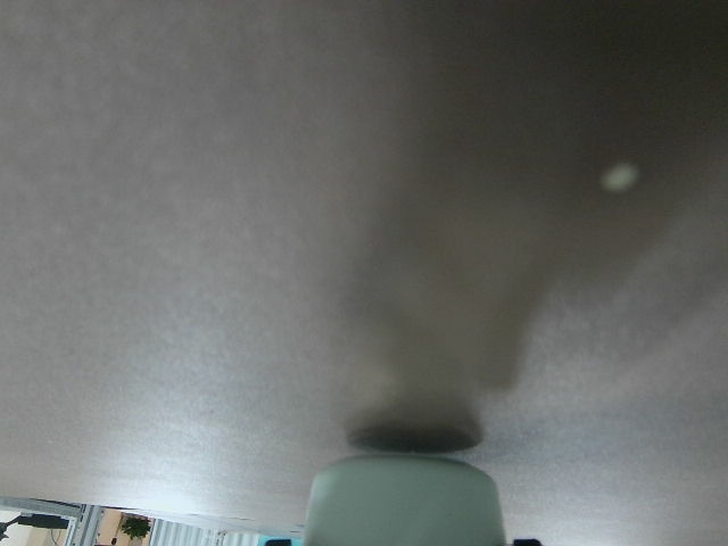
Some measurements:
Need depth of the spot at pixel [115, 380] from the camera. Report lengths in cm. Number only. 12.7
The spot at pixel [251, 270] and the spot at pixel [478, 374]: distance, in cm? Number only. 5.1
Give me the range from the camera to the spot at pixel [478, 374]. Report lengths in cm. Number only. 10.1
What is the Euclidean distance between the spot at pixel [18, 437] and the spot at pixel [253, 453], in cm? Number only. 10.3
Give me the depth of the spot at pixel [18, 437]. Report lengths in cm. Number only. 21.9
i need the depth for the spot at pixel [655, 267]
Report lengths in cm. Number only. 6.2
